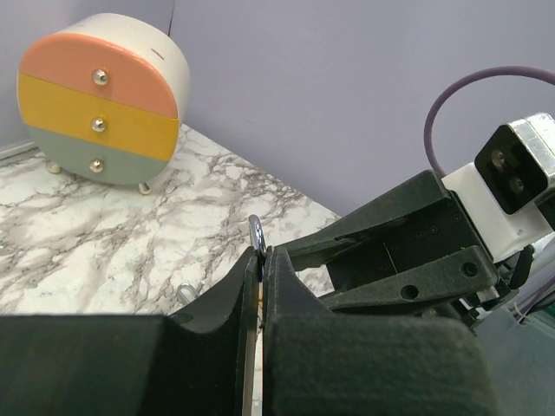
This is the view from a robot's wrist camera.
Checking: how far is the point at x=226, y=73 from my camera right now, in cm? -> 81.2 centimetres
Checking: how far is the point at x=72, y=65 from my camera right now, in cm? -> 46.7 centimetres
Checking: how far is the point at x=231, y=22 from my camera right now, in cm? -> 75.0 centimetres
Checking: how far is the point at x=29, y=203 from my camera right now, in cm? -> 52.5 centimetres
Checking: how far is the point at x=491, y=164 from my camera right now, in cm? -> 18.9 centimetres
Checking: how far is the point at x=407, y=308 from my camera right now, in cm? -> 18.5 centimetres
